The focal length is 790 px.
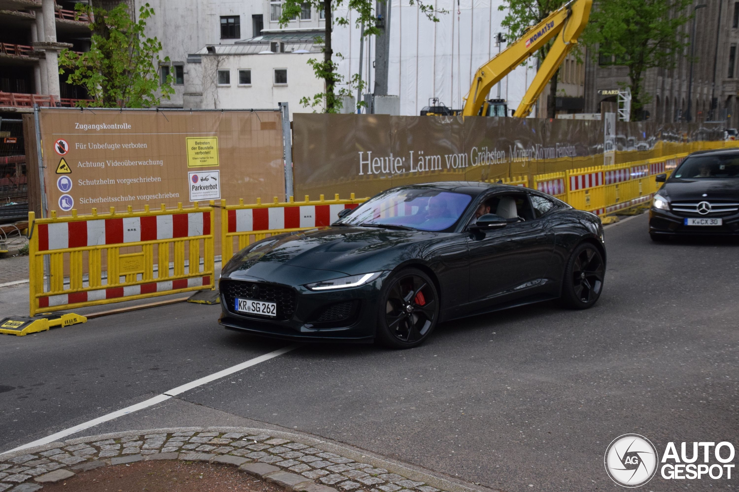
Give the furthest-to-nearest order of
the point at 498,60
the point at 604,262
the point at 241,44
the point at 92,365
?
1. the point at 241,44
2. the point at 498,60
3. the point at 604,262
4. the point at 92,365

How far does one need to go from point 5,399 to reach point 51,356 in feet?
4.31

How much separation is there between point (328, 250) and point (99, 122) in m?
5.28

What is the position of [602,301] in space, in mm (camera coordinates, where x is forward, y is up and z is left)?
(9133, -648, -2692)

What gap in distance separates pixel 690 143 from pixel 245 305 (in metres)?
35.2

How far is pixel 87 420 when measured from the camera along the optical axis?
512cm

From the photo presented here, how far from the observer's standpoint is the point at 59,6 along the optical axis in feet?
186

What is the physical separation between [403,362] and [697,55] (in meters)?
81.7

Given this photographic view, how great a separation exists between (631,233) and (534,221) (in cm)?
829

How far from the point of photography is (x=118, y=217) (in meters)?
8.85

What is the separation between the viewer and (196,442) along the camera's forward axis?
15.1 ft

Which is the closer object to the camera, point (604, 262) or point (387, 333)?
point (387, 333)

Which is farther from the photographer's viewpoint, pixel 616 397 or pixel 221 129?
pixel 221 129

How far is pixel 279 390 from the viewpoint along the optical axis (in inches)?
226

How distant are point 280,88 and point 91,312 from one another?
54169 mm

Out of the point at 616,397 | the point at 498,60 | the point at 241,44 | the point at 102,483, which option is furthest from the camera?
the point at 241,44

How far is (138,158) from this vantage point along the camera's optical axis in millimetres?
11070

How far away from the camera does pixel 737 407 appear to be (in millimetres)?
5309

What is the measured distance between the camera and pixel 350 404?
17.7ft

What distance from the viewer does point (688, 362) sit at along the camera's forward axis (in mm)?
6445

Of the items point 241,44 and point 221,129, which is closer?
point 221,129

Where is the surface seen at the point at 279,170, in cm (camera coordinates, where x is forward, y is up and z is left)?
(1264, 122, 144)

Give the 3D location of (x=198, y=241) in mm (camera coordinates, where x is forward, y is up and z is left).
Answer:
(9633, 60, 2089)
